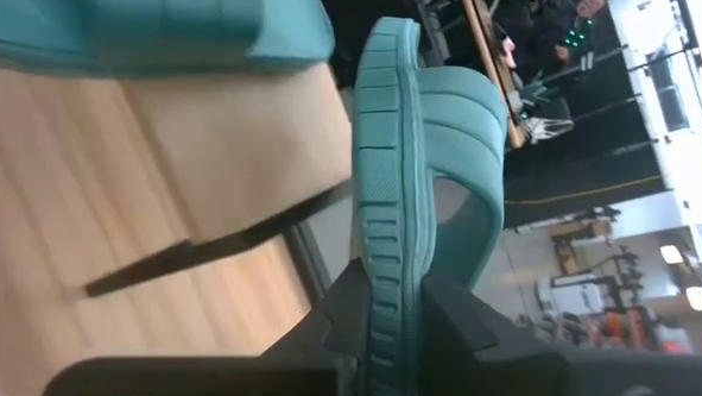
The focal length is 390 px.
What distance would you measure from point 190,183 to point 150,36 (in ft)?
0.237

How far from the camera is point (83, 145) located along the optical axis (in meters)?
0.308

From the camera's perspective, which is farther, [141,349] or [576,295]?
[576,295]

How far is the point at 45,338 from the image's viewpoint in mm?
253

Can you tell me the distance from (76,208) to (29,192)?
30mm

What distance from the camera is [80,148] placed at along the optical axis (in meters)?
0.305

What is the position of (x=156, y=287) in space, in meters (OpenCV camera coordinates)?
(-0.164, 0.075, 0.323)

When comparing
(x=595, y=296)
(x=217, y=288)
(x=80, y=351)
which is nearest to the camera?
(x=80, y=351)

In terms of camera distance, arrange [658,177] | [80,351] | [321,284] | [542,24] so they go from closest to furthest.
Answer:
[80,351], [321,284], [542,24], [658,177]

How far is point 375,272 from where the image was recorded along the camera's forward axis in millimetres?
90

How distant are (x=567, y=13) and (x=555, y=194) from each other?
1705 mm

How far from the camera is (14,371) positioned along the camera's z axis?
237 millimetres

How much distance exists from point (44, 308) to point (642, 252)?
15.707ft

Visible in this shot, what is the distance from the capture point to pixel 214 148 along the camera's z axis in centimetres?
22.2

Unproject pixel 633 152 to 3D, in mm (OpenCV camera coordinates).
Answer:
(2638, -421, 3532)

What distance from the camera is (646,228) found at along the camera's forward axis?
147.62 inches

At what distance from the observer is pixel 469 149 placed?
0.116 meters

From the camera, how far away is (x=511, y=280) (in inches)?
167.35

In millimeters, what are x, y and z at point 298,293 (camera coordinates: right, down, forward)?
(-62, 113, 455)

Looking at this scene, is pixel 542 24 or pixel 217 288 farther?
pixel 542 24

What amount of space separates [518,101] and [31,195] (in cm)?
276.0

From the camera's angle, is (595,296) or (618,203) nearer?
(618,203)

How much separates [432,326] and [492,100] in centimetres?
8.5
